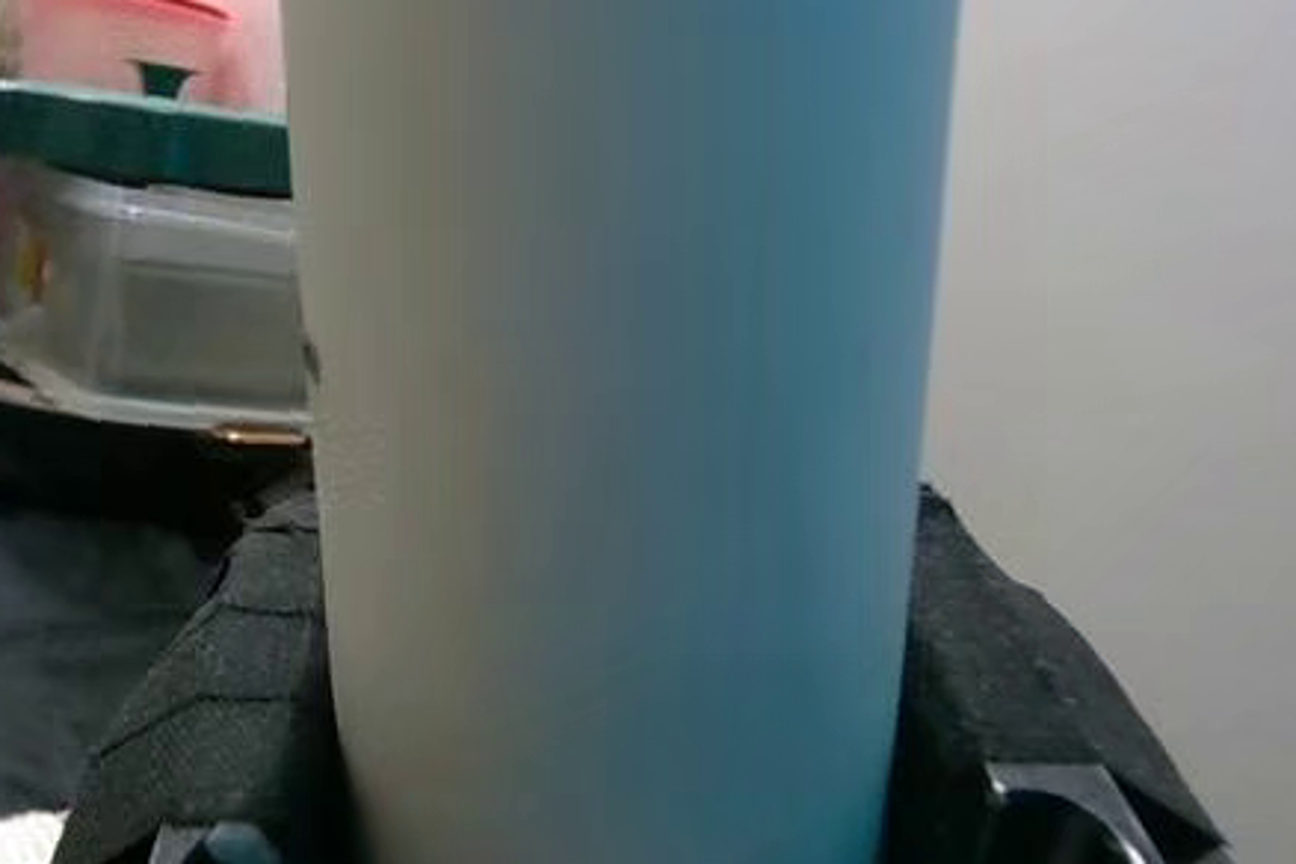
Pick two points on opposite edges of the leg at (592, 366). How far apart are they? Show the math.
True size ≈ 3.0 cm
Endpoints: (318, 366), (927, 366)
Size in the image = 927 − 318 = 609 px
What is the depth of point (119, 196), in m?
0.757
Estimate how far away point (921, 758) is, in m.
0.064
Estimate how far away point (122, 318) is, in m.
0.769
